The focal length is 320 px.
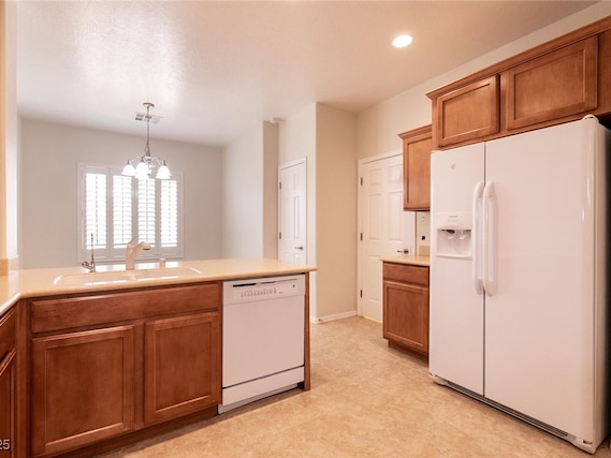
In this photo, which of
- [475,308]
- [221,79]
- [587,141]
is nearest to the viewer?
[587,141]

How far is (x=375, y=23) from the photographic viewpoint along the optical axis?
2.58 meters

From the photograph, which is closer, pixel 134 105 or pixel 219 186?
pixel 134 105

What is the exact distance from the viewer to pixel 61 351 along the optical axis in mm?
1543

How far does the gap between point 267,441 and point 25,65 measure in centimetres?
403

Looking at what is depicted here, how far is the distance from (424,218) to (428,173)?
0.65 m

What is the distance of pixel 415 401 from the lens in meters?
2.31

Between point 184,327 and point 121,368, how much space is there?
36 centimetres

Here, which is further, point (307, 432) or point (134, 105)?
point (134, 105)

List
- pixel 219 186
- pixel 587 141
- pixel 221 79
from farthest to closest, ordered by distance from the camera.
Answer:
pixel 219 186 → pixel 221 79 → pixel 587 141

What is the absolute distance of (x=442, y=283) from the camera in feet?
8.10

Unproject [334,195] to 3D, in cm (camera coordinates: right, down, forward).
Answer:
(38, -44, 433)

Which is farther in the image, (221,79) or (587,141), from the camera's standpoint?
(221,79)

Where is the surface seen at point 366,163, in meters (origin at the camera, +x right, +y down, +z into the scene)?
(0.81, -0.88, 4.38)

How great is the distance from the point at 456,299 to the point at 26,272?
295cm

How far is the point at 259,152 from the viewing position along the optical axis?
510cm

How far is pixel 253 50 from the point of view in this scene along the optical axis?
2956 mm

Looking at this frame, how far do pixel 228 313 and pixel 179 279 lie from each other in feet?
1.27

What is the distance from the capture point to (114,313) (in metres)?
1.66

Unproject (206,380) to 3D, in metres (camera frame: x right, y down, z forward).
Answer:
(-0.61, 0.92, 1.96)

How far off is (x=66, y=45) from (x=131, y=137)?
297 centimetres

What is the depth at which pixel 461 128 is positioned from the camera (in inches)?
98.5

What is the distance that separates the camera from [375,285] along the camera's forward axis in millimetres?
4265
